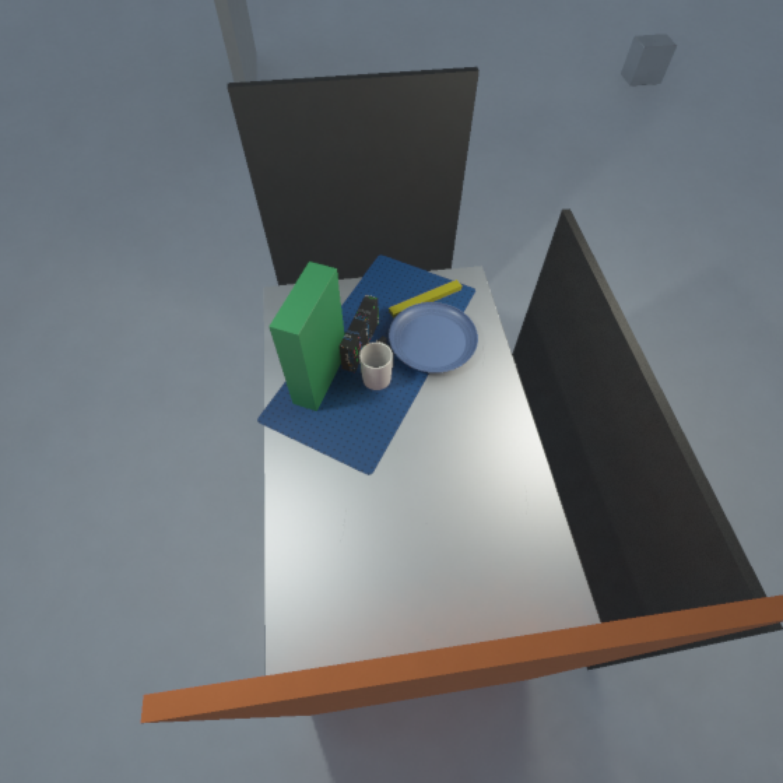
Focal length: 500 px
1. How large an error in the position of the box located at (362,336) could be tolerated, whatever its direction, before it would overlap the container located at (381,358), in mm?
17 millimetres
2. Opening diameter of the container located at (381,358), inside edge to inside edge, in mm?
62 millimetres
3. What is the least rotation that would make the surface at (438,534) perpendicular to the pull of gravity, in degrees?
0 degrees
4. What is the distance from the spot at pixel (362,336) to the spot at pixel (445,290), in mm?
272 millimetres
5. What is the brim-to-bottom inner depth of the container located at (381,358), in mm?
79 millimetres
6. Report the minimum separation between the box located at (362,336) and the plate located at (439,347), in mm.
36 millimetres
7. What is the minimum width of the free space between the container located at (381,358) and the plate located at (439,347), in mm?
30 millimetres
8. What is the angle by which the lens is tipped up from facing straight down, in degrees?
32 degrees
